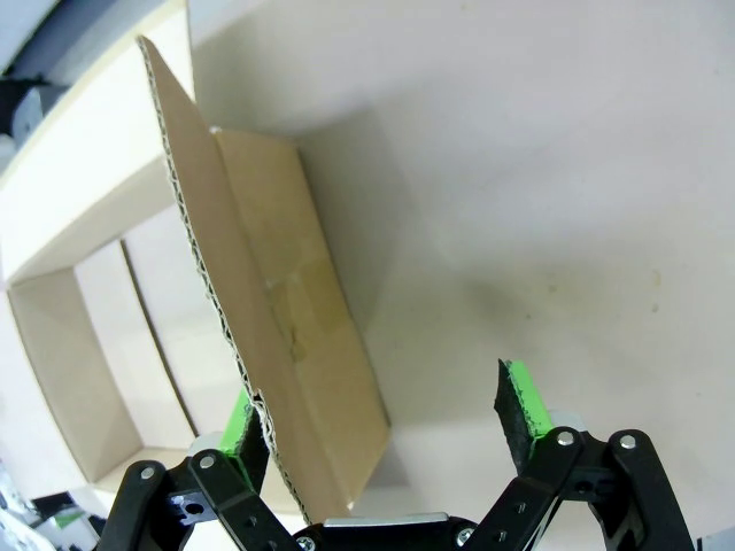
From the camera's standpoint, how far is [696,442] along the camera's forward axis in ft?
0.822

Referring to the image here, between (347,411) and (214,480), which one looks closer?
(214,480)

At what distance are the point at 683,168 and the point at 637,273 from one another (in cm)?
8.2

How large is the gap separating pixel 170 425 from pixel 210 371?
11.4 cm

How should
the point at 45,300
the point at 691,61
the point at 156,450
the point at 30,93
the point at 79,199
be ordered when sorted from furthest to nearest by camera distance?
the point at 30,93 > the point at 156,450 > the point at 45,300 > the point at 79,199 > the point at 691,61

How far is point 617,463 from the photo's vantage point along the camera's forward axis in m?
0.084

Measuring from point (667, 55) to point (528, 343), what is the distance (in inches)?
9.21

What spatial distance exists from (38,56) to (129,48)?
2.349 meters

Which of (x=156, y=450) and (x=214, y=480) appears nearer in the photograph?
(x=214, y=480)

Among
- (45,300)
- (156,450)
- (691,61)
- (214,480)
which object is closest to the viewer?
(214,480)

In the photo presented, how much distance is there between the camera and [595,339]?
0.874ft

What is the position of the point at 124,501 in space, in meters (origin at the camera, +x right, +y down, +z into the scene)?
(-0.059, 0.053, 0.080)

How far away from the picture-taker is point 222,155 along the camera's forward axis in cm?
20.6

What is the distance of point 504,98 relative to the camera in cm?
25.2

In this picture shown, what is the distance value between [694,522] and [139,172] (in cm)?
54.8

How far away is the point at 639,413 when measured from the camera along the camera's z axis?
0.868 ft

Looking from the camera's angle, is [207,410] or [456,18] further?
[207,410]

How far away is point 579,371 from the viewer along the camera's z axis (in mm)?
275

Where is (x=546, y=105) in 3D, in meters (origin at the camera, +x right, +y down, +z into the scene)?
(0.118, -0.119, 0.244)

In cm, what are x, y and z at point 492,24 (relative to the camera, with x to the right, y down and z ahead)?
(8.5, -17.9, 24.1)

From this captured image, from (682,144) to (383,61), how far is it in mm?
220

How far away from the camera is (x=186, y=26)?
20.9cm

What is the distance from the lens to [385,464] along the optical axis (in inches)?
13.60
